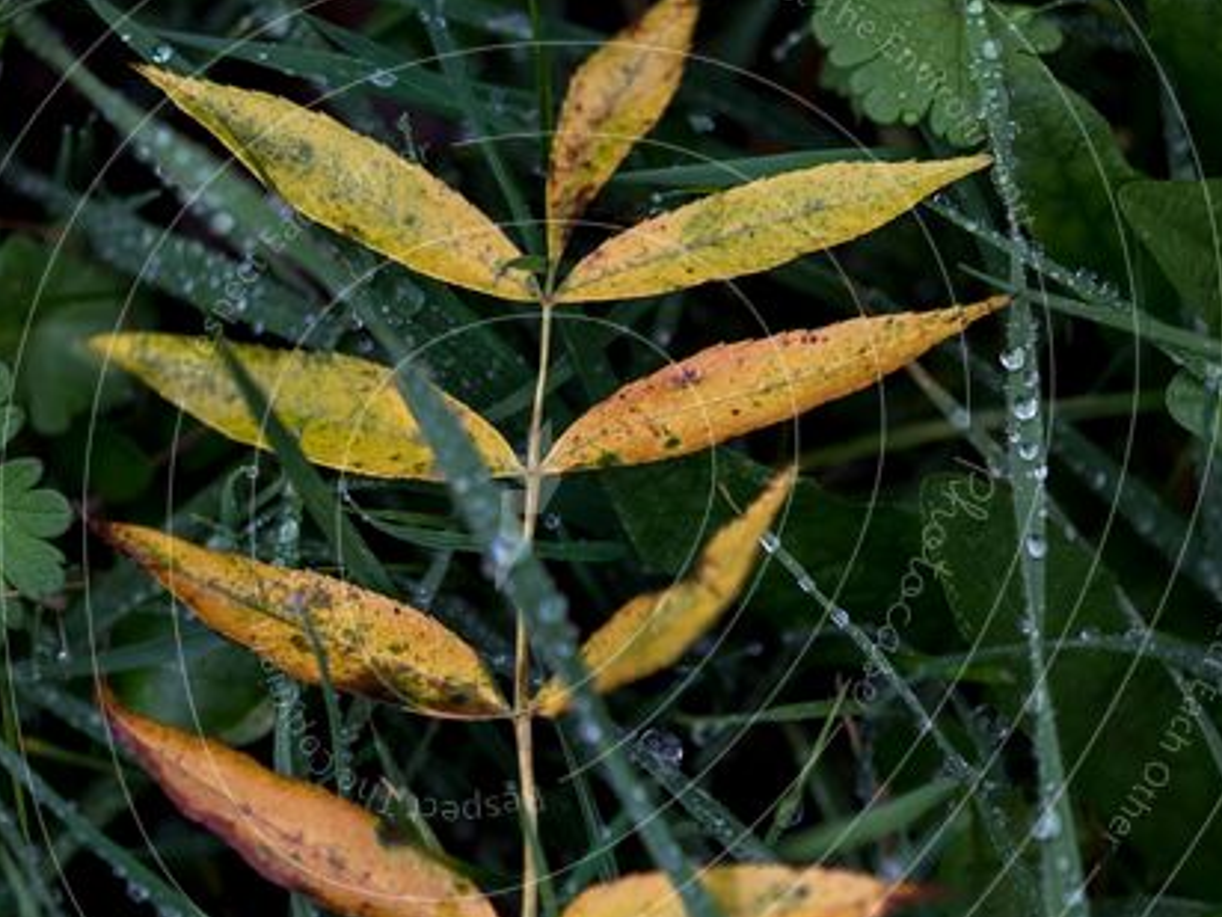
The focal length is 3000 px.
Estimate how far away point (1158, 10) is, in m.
0.311
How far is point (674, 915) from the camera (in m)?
0.292
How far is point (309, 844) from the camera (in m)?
0.296
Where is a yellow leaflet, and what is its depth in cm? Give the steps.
Pixel: (748, 387)
Edges: (547, 458), (1003, 304)
Size in the image = sqrt((1003 - 547)^2 + (458 - 304)^2) = 481 px
True size ≈ 4.9 cm
Distance = focal length * true size / size in the image = 3000 * 4.9 / 481 = 30.6 cm
